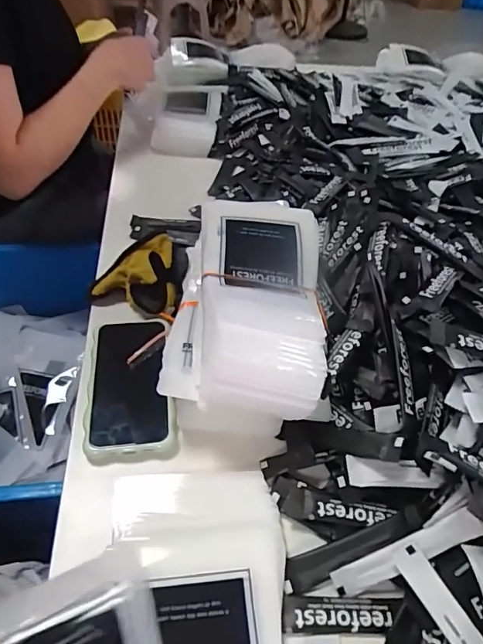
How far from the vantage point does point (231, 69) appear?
0.922 meters

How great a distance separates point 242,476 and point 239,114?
2.189 ft

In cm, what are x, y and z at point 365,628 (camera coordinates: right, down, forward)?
(8.9, 21.9, 33.7)

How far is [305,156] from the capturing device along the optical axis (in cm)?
71.0

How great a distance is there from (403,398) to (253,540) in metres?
0.165

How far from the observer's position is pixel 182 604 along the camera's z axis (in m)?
0.326

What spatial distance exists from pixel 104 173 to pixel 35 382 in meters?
0.406

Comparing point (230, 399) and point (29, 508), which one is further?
point (29, 508)

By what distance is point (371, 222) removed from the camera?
0.507 m

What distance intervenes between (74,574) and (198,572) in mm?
87

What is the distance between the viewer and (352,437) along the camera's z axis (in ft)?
1.285

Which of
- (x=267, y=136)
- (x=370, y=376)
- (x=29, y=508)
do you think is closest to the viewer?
(x=370, y=376)

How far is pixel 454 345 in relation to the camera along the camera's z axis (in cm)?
38.2

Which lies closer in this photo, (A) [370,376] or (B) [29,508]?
(A) [370,376]

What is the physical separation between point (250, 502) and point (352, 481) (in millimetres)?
84

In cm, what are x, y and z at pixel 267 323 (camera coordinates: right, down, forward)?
(2.2, 0.1, 39.4)

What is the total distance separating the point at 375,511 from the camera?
0.379 meters

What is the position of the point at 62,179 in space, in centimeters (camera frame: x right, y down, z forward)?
(-29.4, -23.4, 76.5)

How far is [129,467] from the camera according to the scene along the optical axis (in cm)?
40.5

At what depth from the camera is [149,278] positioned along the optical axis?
0.517 metres

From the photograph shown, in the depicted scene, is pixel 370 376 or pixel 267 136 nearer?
pixel 370 376

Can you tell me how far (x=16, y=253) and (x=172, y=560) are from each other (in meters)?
0.576

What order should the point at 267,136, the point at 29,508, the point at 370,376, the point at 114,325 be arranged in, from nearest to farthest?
the point at 370,376 → the point at 114,325 → the point at 29,508 → the point at 267,136
